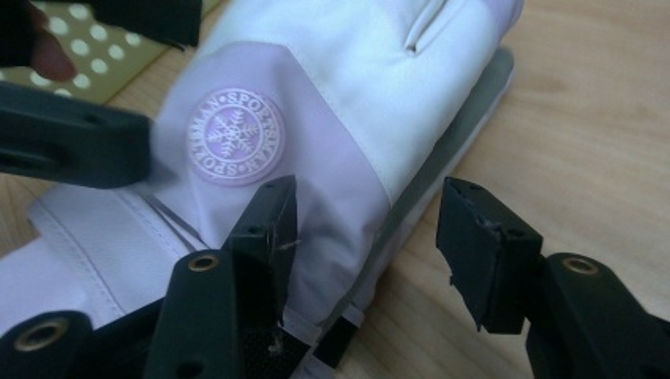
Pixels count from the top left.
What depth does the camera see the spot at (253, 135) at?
About 8.7 centimeters
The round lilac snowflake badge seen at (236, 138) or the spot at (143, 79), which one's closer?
The round lilac snowflake badge seen at (236, 138)
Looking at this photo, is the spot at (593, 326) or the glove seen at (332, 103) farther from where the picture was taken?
The glove seen at (332, 103)
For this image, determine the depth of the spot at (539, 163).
About 15.0 centimeters
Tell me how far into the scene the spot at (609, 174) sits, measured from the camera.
About 14.1 centimeters
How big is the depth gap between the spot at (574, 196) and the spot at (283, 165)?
About 4.9 centimeters
